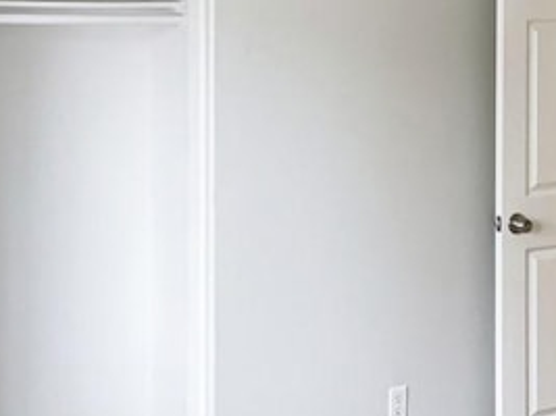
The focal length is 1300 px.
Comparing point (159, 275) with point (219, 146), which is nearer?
point (219, 146)

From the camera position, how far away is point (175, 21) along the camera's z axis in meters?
4.04

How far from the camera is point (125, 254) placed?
4420mm

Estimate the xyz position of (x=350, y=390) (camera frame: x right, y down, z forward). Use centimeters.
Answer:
(22, 56, 401)

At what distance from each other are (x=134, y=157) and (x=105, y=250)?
1.07 feet

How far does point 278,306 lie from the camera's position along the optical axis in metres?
3.84

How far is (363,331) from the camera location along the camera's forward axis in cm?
401

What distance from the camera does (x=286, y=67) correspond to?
149 inches

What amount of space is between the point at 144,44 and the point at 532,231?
1.41 m

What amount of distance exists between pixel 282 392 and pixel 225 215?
57 cm

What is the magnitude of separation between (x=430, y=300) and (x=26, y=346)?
132 cm

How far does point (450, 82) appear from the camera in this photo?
4107 millimetres

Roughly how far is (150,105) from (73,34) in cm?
34

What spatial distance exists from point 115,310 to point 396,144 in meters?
1.14

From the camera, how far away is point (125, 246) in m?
4.42

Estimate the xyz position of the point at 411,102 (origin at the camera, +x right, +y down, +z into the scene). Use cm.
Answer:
(41, -33, 403)

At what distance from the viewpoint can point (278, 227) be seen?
12.5 ft

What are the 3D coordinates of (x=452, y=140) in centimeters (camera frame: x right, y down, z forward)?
(56, -22, 414)

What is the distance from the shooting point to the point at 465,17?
162 inches
